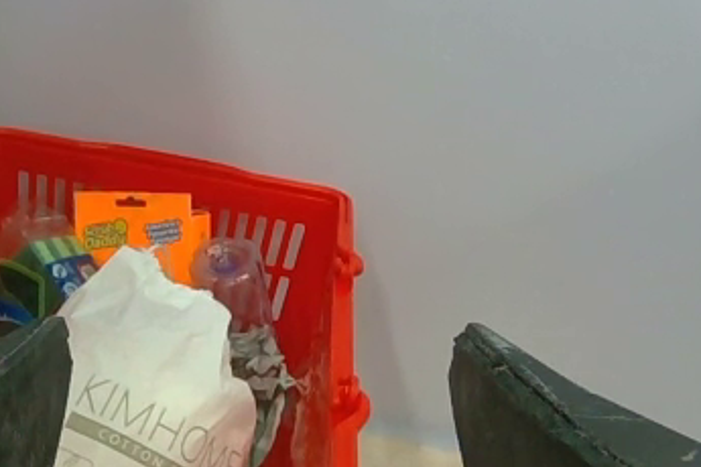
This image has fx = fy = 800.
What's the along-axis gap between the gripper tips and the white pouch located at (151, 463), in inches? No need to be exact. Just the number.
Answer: 4
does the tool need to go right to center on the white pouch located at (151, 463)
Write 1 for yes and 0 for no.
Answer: 0
